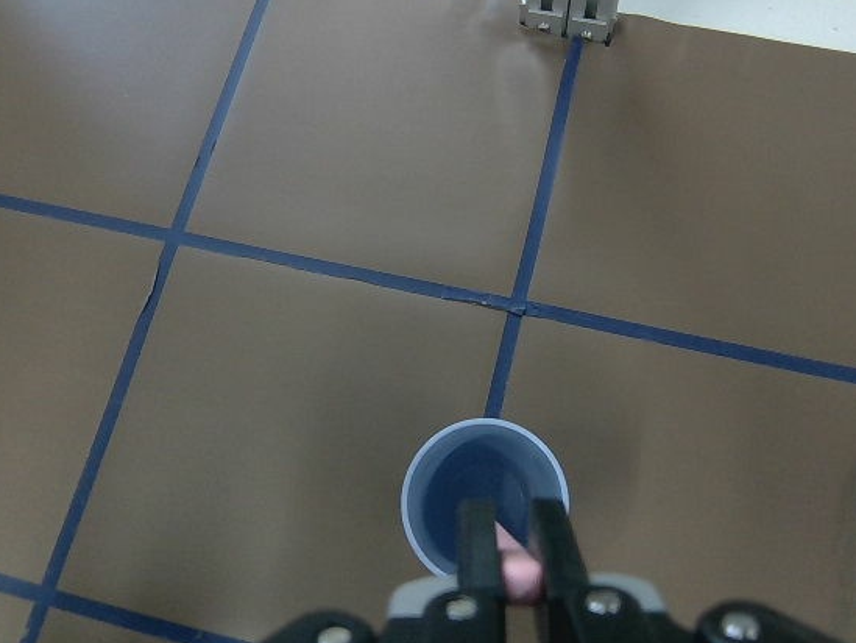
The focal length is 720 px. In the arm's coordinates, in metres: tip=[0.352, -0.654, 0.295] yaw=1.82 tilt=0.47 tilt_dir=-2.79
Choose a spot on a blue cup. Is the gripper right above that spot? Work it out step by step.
Blue cup: pixel (490, 459)
Spot straight below the gripper: (507, 559)
Error right in the image ≈ -0.009 m
Error up in the image ≈ 0.055 m
Image right, in the arm's axes = (cos(yaw), sin(yaw)) = (cos(1.82), sin(1.82)) = (-0.247, 0.969)
Image up, in the arm's axes = (-sin(yaw), cos(yaw)) = (-0.969, -0.247)
Move = error right × image right + error up × image up = -0.009 × (-0.247, 0.969) + 0.055 × (-0.969, -0.247) = (-0.051, -0.022) m
Target = tip + move = (0.352, -0.654) + (-0.051, -0.022) = (0.301, -0.676) m
Distance to move = √((-0.051)² + (-0.022)²) = 0.056 m
Lined up (within 0.02 m)? 0.056 ≥ 0.02, so no
